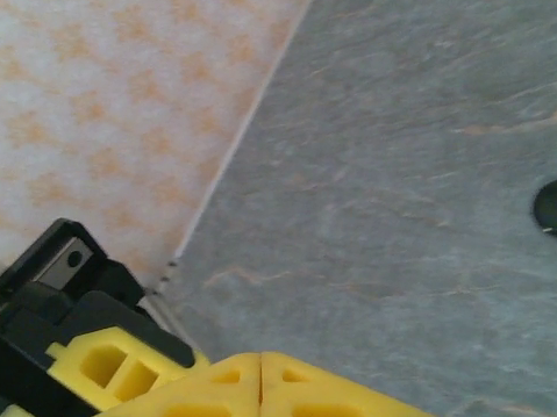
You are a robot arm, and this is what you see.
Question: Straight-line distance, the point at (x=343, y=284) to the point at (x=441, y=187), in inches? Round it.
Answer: About 6 inches.

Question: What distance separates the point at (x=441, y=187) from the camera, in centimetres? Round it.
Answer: About 47 centimetres.

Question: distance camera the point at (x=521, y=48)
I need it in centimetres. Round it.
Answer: About 46 centimetres.

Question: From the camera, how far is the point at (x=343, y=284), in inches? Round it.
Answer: About 20 inches.

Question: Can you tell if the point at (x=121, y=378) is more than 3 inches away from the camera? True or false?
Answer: True.

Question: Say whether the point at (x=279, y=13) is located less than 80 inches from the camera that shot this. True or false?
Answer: True.

